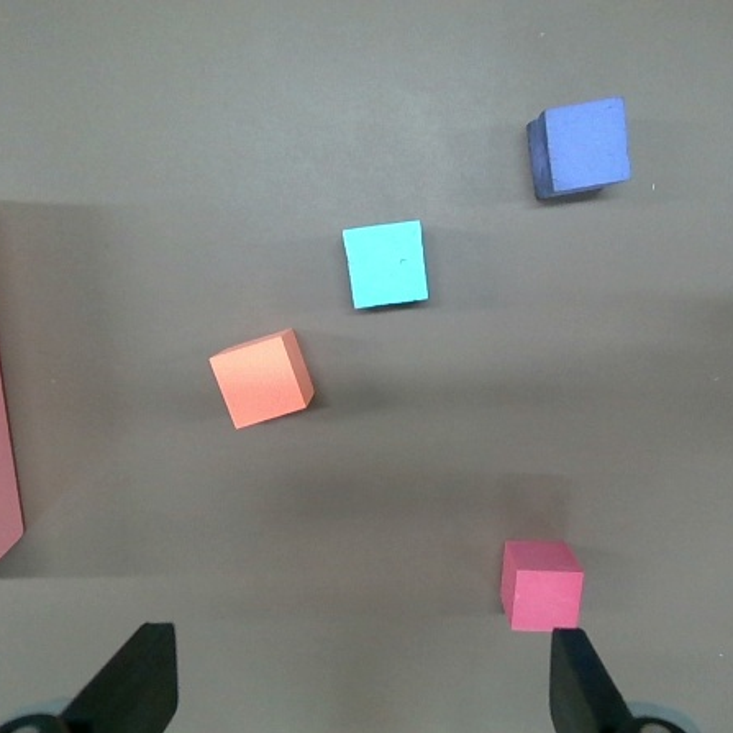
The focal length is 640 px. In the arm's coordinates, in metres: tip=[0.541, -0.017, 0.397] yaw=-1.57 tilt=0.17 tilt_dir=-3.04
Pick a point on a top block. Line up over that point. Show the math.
Top block: at (578, 140)
Spot straight below the gripper: (386, 355)
Offset right in the picture: about 0.145 m
Offset up in the picture: about 0.167 m
Picture right, in the arm's axes = (cos(yaw), sin(yaw)) = (cos(-1.57), sin(-1.57)) = (0.001, -1.000)
Picture up, in the arm's axes = (-sin(yaw), cos(yaw)) = (1.000, 0.001)
Move = offset right * picture right + offset up * picture up = 0.145 * (0.001, -1.000) + 0.167 * (1.000, 0.001) = (0.167, -0.145) m
Target = tip + move = (0.541, -0.017) + (0.167, -0.145) = (0.708, -0.162) m
Distance to move = sqrt(0.167^2 + (-0.145)^2) = 0.221 m
Lined up before the move (within 0.02 m)? 0.221 >= 0.02, so no
